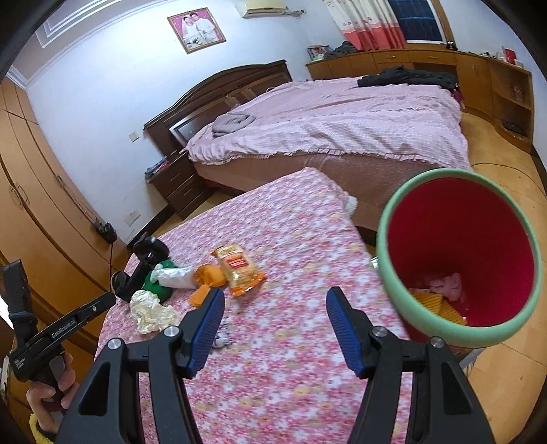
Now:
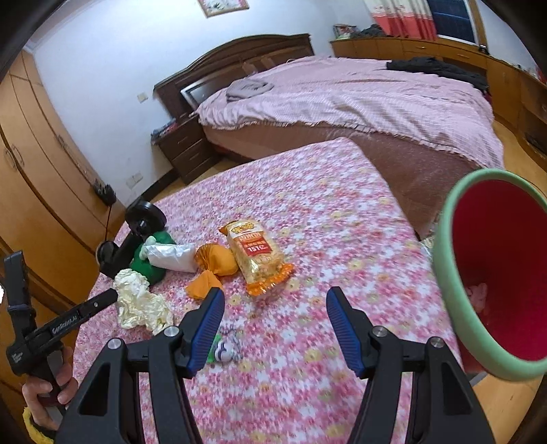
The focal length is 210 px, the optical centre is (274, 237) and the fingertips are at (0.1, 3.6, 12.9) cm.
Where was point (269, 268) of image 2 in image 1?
[247, 276]
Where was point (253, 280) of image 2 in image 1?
[235, 285]
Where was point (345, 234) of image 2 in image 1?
[303, 247]
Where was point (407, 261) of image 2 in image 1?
[349, 260]
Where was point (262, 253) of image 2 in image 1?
[241, 266]
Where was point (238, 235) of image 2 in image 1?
[224, 256]
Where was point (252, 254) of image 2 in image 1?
[234, 268]
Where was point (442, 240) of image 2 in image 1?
[379, 241]
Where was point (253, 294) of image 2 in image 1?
[236, 295]
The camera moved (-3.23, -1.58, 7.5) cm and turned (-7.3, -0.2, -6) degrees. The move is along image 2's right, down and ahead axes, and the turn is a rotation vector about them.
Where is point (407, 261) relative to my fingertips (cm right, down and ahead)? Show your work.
Match in image 1: (349, 260)
Lens distortion: too large to triangulate
Depth ≈ 16.0 cm
Right of the camera ≈ 11.9 cm
Down from the camera ≈ 2.2 cm
From the fingertips = (right, down, depth) − fingertips = (11.9, 2.2, 16.0) − (0.1, 3.6, 12.9) = (11.8, -1.4, 3.1) cm
If I closed now, would that point be between the fingertips? no
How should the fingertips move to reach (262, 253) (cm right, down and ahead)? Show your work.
Match in image 1: (241, 266)
Lens distortion: small
Without the rotation = (241, 266) rotated by (7.3, 0.2, 6) degrees = (241, 236)
Disparity in x = 241 − 262 = -21 px
Pixels from centre = 241 − 274 = -33 px
Depth = (focal length × move right − pixels from centre × move ahead) ÷ disparity = (210 × (-3.23) − (-33) × 7.5) ÷ (-21) = (-678.3 − (-247.5)) ÷ (-21) = -430.8 ÷ (-21) = 20.5 cm
Right of the camera = (x − centre x) × depth ÷ focal length = (262 − 274) × 20.5 ÷ 210 = -1.2 cm
Down from the camera = (y − centre y) × depth ÷ focal length = (253 − 237) × 20.5 ÷ 210 = 1.6 cm
From the fingertips = (right, down, depth) − fingertips = (-1.2, 1.6, 20.5) − (0.1, 3.6, 12.9) = (-1.3, -2.0, 7.6) cm
If I closed now, would that point be between the fingertips? no
